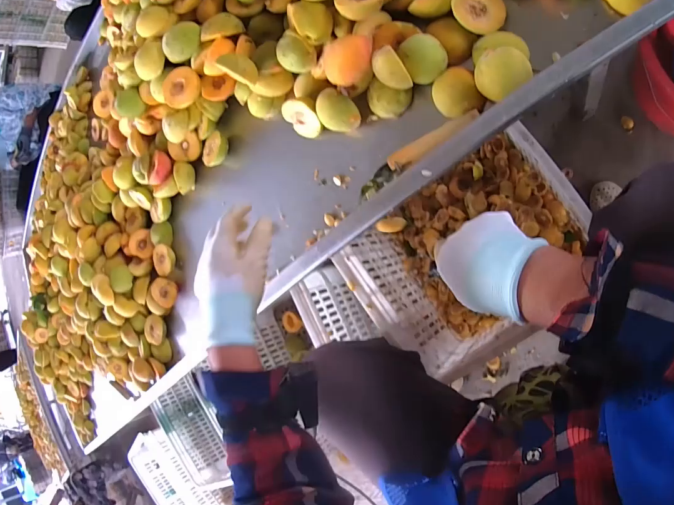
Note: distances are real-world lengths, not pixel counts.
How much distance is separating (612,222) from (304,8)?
382 millimetres

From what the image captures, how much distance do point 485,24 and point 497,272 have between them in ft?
0.885

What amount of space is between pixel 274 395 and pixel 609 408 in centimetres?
29.2

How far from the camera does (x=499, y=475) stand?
0.715ft

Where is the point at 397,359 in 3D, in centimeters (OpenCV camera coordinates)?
(7.3, 13.0, 45.1)

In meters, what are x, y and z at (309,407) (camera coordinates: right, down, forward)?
(-0.030, 0.164, 0.386)

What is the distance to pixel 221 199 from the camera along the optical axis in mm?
610

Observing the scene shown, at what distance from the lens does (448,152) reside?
348mm

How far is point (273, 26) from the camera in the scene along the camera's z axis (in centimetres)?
47.8

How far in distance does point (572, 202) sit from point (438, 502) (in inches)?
15.42

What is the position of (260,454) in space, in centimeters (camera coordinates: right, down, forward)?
(-7.6, 19.1, 32.4)

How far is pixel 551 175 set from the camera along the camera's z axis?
17.37 inches

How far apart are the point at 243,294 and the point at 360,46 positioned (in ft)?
0.929

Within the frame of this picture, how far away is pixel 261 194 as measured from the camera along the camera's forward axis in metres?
0.555

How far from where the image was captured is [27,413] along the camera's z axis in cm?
206.0

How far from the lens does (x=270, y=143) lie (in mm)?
544

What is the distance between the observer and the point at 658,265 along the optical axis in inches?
7.99
